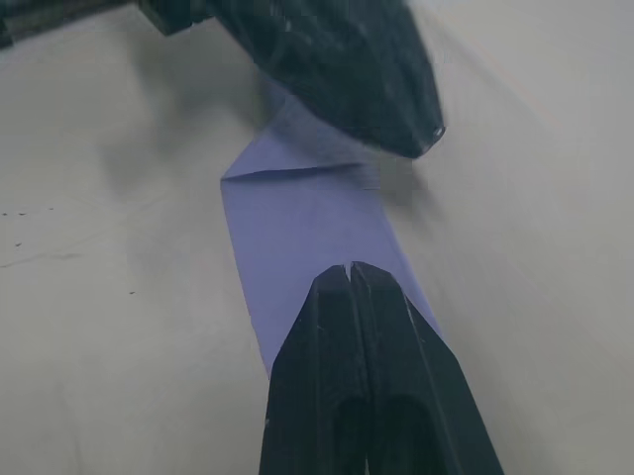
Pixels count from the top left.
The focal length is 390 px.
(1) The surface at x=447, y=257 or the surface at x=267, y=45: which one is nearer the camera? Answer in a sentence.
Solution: Depth-wise, of the surface at x=447, y=257 and the surface at x=267, y=45, the nearer is the surface at x=267, y=45.
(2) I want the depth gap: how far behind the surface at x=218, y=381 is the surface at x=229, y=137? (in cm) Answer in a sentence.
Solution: In this image, the surface at x=229, y=137 is behind the surface at x=218, y=381 by roughly 2.9 cm.
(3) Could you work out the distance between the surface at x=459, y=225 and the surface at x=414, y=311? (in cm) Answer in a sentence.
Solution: The vector from the surface at x=459, y=225 to the surface at x=414, y=311 has a length of 4.9 cm.
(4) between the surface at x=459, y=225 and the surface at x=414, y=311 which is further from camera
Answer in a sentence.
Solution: Comparing how far the surface at x=459, y=225 and the surface at x=414, y=311 are from the camera, the farther is the surface at x=459, y=225.
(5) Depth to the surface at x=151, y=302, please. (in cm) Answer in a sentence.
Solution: The z-distance from the camera to the surface at x=151, y=302 is 10.6 cm.
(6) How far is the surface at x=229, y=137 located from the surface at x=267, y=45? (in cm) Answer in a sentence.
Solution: From the surface at x=229, y=137 to the surface at x=267, y=45 it is 4.5 cm.
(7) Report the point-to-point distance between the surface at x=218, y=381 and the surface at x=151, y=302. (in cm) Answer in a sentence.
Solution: The straight-line distance between the surface at x=218, y=381 and the surface at x=151, y=302 is 2.9 cm.
